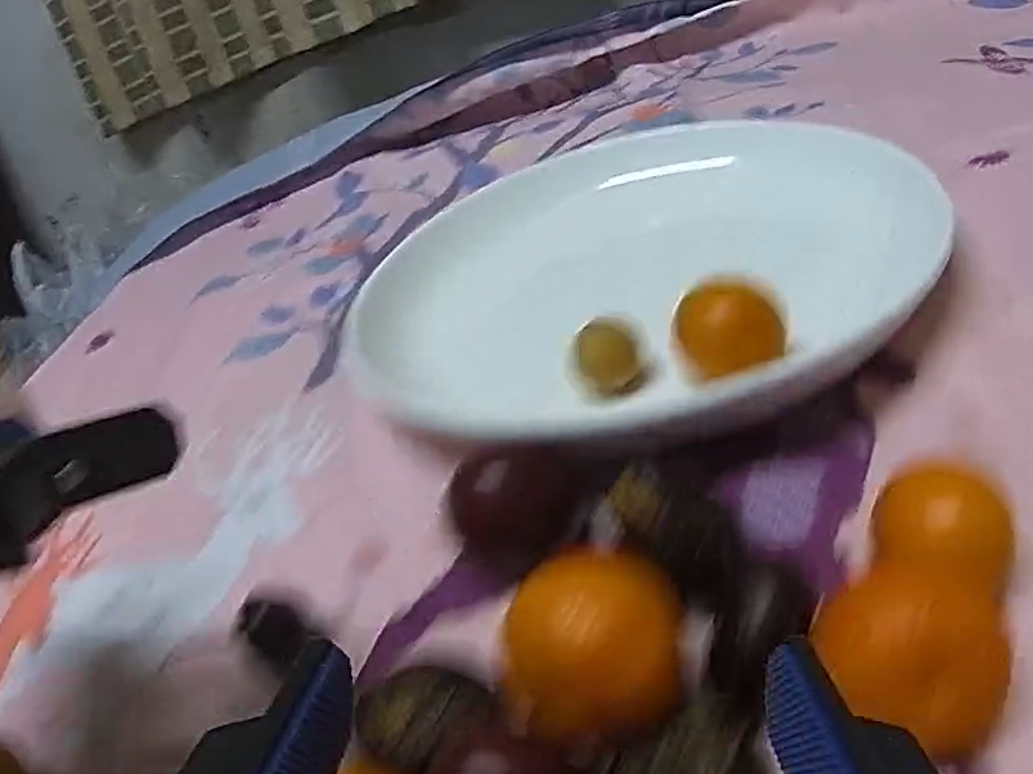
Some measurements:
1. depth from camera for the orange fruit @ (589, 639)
6.3 in
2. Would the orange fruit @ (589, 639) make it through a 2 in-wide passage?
yes
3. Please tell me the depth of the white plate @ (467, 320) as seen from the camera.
14.2 in
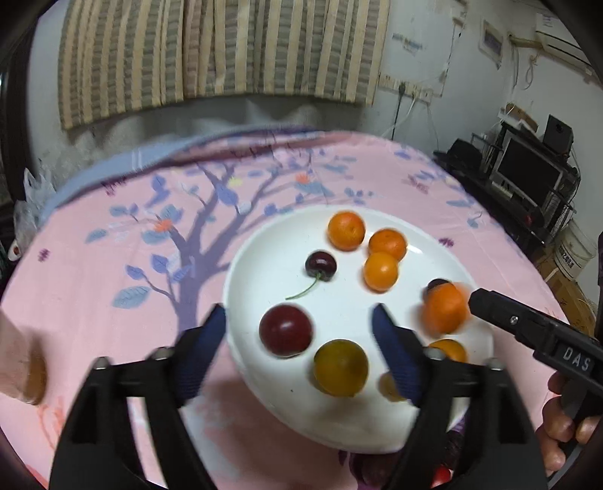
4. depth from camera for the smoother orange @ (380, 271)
8.2 in
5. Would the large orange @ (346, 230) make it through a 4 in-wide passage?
yes
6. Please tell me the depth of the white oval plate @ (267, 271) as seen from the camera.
8.5 in
